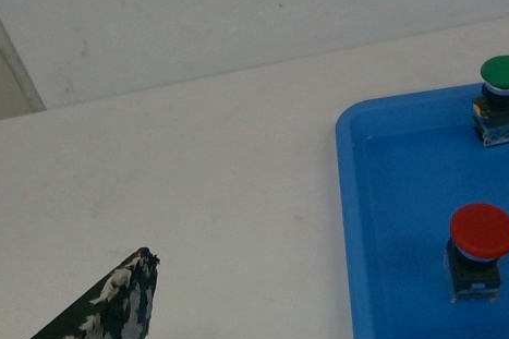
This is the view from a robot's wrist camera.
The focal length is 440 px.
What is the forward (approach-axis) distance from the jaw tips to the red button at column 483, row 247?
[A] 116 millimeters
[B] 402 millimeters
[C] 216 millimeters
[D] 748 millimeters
[A]
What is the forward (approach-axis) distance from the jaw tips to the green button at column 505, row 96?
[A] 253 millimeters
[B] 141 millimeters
[A]
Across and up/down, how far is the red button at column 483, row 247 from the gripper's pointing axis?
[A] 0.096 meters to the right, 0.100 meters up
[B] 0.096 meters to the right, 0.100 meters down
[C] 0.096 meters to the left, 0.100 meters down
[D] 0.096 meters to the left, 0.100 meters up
[B]
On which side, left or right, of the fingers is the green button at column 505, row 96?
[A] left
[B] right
[B]
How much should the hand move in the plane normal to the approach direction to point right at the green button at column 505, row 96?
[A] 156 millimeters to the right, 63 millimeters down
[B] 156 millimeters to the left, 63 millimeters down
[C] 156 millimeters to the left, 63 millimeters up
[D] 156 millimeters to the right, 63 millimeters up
[A]
